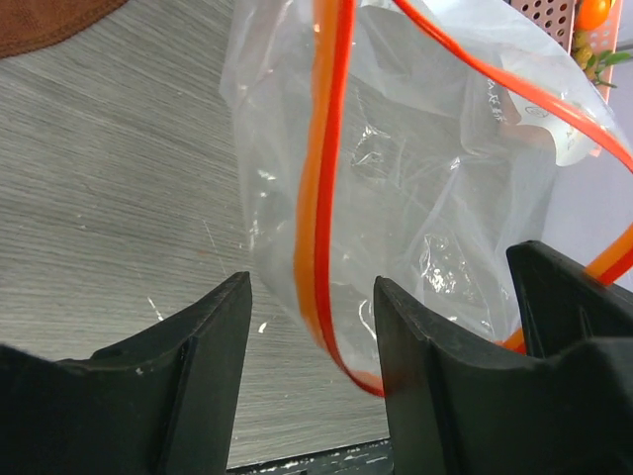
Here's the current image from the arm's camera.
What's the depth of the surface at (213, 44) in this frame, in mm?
It's about 258 millimetres away.

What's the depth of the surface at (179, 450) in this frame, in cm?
It's 7.6 centimetres away.

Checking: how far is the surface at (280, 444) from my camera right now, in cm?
34.4 centimetres.

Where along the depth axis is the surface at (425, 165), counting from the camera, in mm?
Close to 436 millimetres.

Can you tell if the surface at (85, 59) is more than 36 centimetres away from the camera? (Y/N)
N

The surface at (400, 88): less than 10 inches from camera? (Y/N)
N

